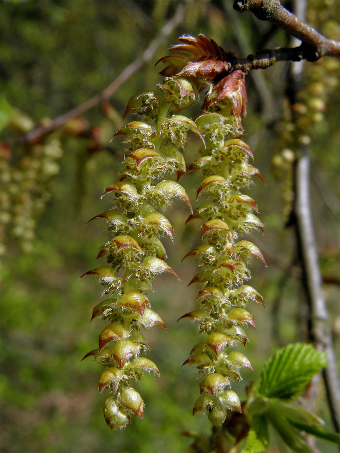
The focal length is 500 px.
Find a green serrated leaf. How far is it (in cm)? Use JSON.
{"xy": [289, 371], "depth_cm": 8.1}
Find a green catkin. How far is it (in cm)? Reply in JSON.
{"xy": [150, 222], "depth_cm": 5.8}
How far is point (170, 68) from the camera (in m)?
0.06
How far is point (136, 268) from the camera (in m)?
0.06
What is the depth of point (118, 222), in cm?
5.8
